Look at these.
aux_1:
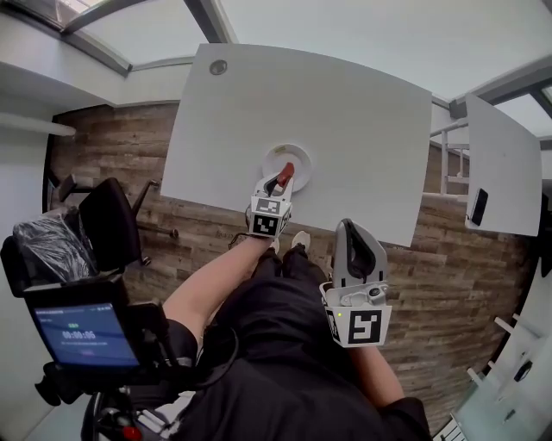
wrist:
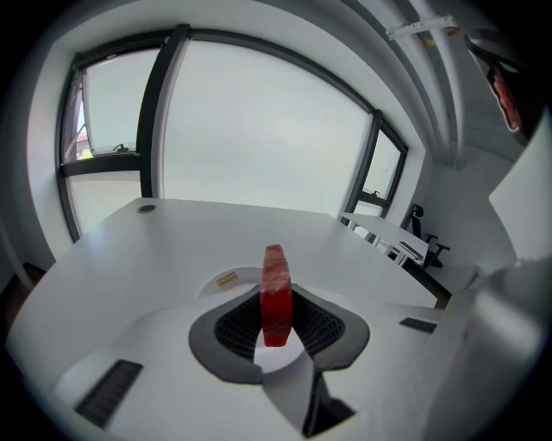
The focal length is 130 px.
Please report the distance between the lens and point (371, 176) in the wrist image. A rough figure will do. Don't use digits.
one hundred nineteen centimetres
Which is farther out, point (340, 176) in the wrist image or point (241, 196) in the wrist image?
point (340, 176) in the wrist image
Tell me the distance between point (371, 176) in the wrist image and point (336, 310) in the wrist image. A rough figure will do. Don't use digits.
one hundred sixty centimetres
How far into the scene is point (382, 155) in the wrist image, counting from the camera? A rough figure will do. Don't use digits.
one hundred eleven centimetres
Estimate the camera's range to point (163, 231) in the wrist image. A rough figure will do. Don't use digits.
twenty-six centimetres
